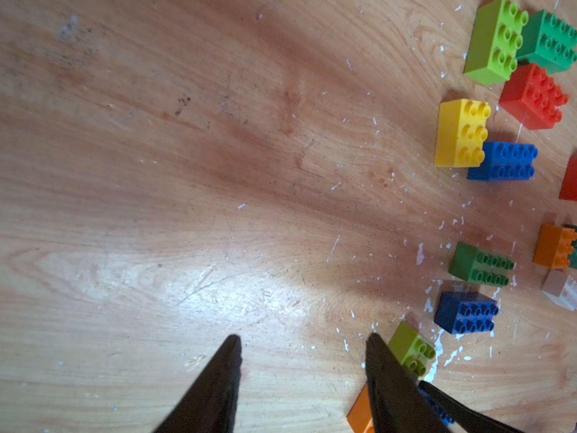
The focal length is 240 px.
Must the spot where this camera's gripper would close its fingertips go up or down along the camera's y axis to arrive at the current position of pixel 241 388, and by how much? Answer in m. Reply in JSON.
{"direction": "down", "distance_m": 0.066}

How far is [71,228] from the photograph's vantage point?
125 mm

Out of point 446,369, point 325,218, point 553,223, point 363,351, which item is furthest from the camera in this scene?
point 553,223

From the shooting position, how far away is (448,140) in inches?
7.30

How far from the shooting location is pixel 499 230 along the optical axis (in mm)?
254

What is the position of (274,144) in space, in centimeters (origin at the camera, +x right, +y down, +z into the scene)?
(-0.8, -4.2, 15.0)

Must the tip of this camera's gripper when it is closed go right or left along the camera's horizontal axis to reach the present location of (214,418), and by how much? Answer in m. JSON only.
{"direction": "left", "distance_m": 0.028}

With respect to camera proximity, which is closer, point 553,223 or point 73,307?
point 73,307

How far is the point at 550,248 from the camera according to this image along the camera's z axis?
0.910ft

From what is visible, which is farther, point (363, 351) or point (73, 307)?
point (363, 351)

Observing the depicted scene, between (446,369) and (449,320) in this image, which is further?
(446,369)

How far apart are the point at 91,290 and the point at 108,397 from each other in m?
0.062

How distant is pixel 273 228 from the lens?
0.528 ft

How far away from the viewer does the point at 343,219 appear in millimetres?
179

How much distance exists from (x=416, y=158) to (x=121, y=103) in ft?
0.654

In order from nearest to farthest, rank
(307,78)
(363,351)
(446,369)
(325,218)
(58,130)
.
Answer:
(58,130), (307,78), (325,218), (363,351), (446,369)

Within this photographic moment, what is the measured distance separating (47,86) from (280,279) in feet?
0.490

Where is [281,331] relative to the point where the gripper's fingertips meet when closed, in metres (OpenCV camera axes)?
(-0.010, 0.030, 0.083)

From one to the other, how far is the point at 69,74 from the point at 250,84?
8.1cm

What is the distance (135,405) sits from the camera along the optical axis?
15.3 centimetres

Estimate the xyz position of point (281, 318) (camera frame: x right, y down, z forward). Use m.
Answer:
(-0.004, 0.068, 0.177)

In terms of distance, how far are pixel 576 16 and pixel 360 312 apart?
36.7 cm

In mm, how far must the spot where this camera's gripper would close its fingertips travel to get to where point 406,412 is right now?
43

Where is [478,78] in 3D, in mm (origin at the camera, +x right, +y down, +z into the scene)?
(162, -110, 194)

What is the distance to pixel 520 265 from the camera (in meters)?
0.284

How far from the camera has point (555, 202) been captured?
0.286 meters

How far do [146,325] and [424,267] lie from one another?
0.223 meters
